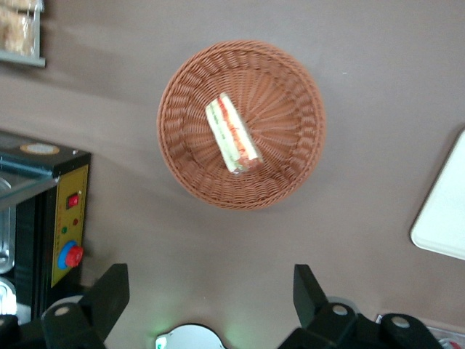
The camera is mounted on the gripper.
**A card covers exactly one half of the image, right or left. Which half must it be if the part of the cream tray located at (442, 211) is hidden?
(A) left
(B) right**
B

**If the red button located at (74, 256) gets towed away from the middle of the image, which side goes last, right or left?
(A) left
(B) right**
B

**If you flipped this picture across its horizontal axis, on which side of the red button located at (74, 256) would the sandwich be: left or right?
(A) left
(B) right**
B

